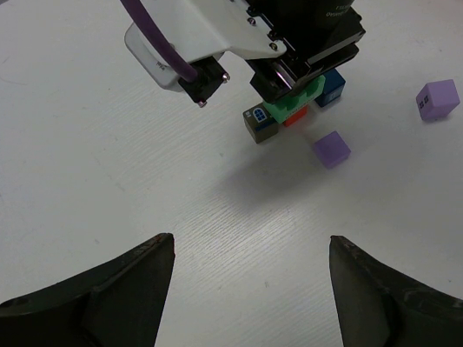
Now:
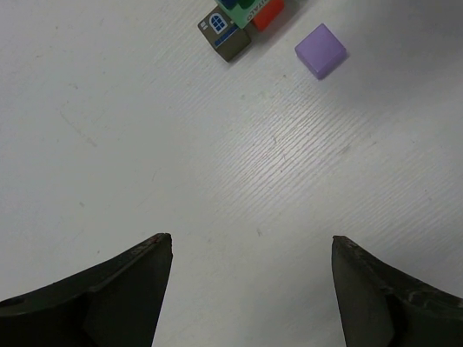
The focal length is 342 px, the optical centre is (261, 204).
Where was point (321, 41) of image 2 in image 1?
[333, 142]
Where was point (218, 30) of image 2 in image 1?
[259, 120]
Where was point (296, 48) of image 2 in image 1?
[313, 144]
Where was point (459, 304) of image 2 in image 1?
on the gripper
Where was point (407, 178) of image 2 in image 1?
[389, 253]
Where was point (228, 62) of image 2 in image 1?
[257, 143]
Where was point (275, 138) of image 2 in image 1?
[289, 208]
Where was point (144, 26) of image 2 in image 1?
[190, 104]
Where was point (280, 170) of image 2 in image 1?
[290, 234]
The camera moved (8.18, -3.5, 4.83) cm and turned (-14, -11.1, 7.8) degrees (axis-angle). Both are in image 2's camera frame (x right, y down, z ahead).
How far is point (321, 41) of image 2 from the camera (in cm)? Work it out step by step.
Same point in image 1: (333, 142)
Lens distortion: small
Corrected for the turn = (333, 142) rotated by (14, 11.1, -7.8) degrees = (399, 26)
Shift in x = 399 - 321 = 78 px
Pixels from centre = 399 - 261 = 138 px
Depth = (focal length * move right - pixels from centre * move ahead) / shift = (342 * 8.18 - 138 * 4.83) / 78 = (2797.56 - 666.54) / 78 = 2131.02 / 78 = 27.3 cm
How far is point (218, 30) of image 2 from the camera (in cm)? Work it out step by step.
Same point in image 1: (259, 120)
Lens distortion: small
Corrected for the turn = (259, 120) rotated by (14, 11.1, -7.8) degrees = (310, 18)
Shift in x = 310 - 218 = 92 px
Pixels from centre = 310 - 261 = 49 px
Depth = (focal length * move right - pixels from centre * move ahead) / shift = (342 * 8.18 - 49 * 4.83) / 92 = (2797.56 - 236.67) / 92 = 2560.89 / 92 = 27.8 cm
